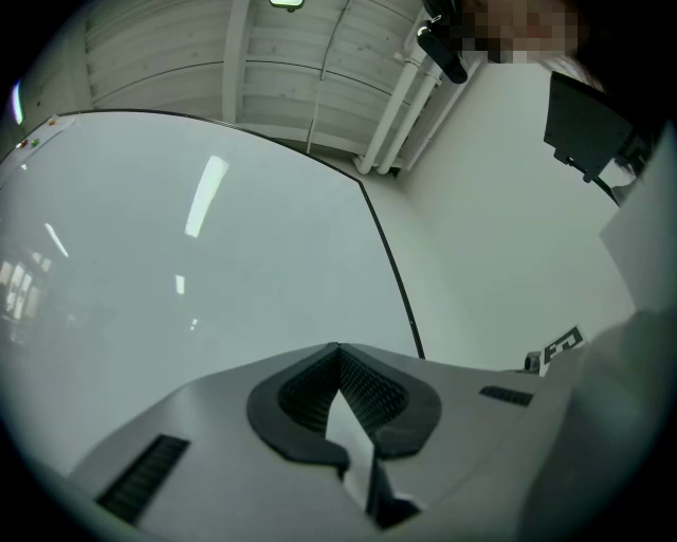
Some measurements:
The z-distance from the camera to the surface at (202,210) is 18.5 centimetres.
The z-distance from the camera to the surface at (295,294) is 21.6 centimetres.
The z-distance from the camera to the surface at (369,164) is 122.9 centimetres.
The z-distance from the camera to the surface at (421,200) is 128.1 centimetres.
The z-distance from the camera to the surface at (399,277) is 35.8 centimetres.
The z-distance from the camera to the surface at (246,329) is 16.2 centimetres.
